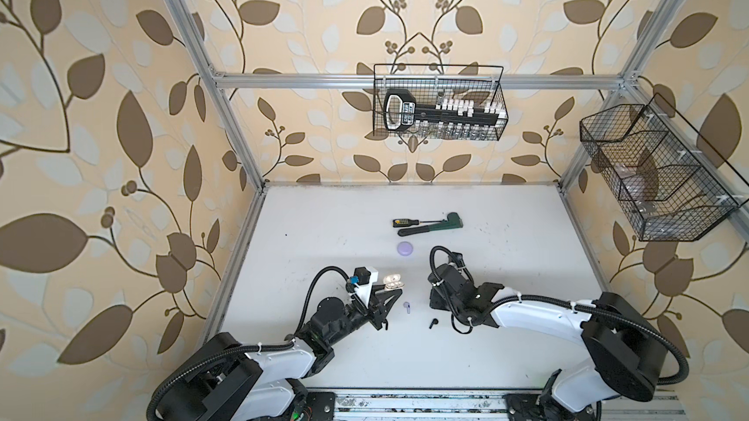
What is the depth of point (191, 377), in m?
0.447
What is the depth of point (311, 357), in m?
0.616
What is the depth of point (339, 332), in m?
0.680
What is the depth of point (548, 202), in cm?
120.4
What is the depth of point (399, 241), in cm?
105.9
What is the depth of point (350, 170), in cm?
121.4
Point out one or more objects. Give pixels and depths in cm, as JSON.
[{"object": "green handled tool", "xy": [410, 227], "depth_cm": 109.1}, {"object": "purple round earbud case", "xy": [405, 248], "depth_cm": 104.0}]
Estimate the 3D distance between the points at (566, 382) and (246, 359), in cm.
57.3
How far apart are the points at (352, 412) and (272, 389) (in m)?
0.255
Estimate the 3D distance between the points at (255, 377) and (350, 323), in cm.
27.7
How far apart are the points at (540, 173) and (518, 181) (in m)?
0.080
